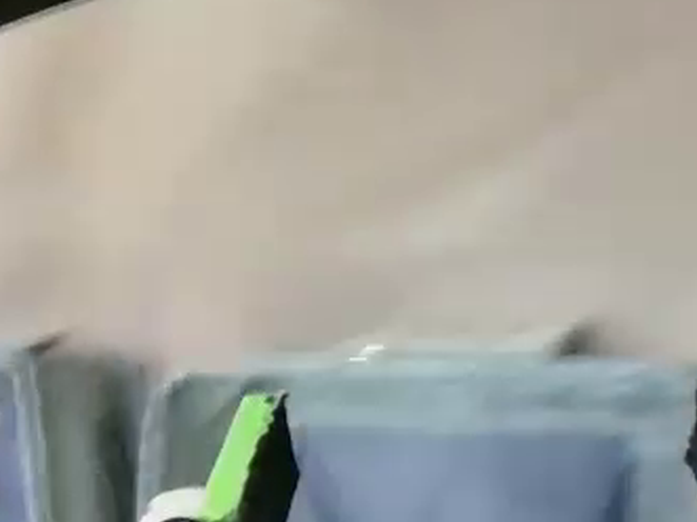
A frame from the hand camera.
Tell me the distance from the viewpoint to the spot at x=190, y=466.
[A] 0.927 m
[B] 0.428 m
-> [B]
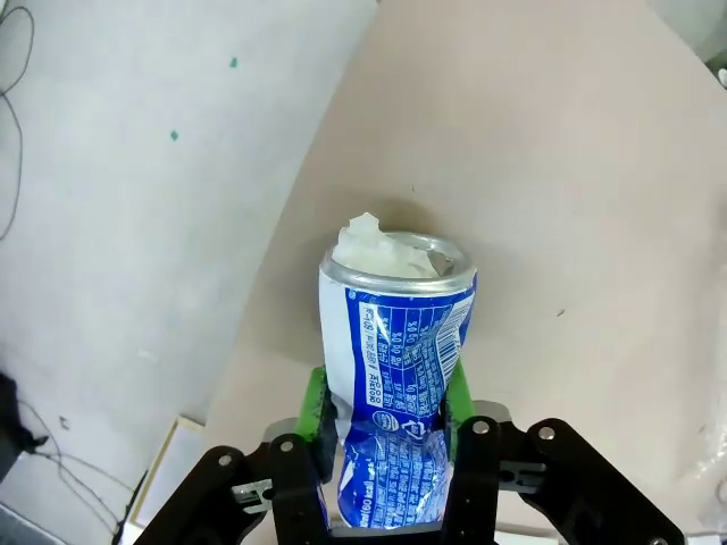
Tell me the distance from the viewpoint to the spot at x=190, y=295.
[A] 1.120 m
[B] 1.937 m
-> [A]
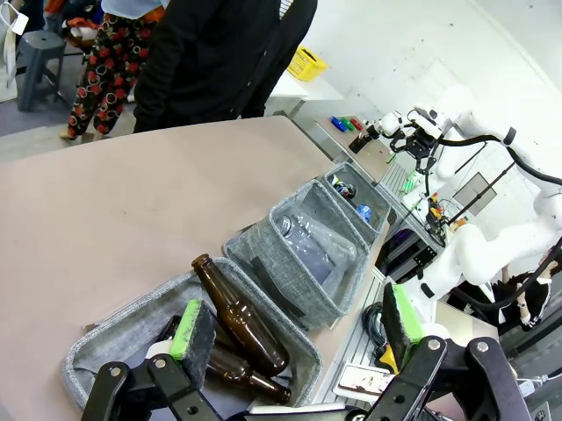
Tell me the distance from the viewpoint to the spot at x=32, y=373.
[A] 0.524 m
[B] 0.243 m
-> [B]
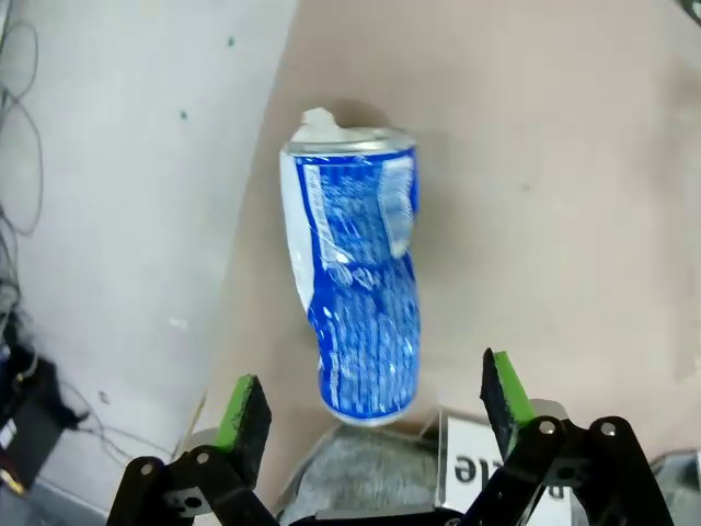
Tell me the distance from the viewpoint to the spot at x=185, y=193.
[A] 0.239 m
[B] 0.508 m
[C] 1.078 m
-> [C]
